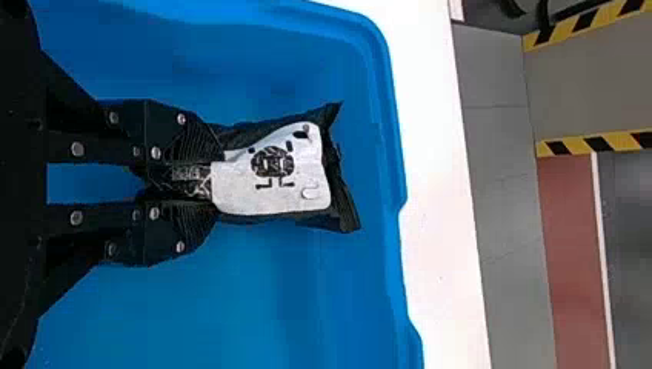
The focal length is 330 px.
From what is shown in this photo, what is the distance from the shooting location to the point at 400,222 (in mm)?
313

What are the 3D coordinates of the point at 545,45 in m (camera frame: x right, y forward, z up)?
(1.228, 1.850, 0.776)

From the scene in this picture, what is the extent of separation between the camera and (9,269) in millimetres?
86

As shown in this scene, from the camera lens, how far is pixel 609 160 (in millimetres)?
2701

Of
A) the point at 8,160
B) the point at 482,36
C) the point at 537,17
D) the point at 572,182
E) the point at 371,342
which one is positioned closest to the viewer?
the point at 8,160

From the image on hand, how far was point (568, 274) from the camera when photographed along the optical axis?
225.2cm

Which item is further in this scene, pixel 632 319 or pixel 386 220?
pixel 632 319

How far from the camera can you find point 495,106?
5.816 feet

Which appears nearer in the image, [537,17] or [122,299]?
[122,299]

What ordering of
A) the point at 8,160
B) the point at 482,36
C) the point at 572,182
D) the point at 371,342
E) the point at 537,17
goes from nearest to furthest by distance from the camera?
the point at 8,160 → the point at 371,342 → the point at 482,36 → the point at 537,17 → the point at 572,182

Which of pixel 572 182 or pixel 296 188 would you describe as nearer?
pixel 296 188

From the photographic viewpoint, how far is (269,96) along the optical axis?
24.4cm

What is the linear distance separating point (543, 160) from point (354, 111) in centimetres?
233.4

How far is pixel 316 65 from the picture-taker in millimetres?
220

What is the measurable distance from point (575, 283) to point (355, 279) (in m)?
2.784

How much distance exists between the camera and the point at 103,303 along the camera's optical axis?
18.2 centimetres

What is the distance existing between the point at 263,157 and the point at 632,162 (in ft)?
13.057

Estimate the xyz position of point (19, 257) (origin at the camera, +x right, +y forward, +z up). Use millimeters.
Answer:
(-81, 87, -20)

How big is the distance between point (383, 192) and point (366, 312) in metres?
0.085

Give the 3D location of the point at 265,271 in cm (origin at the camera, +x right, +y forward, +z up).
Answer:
(-4.3, 23.6, -6.3)

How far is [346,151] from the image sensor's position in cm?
22.4

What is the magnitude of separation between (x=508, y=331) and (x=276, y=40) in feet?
6.825

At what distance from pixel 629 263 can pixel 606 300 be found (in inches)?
24.14
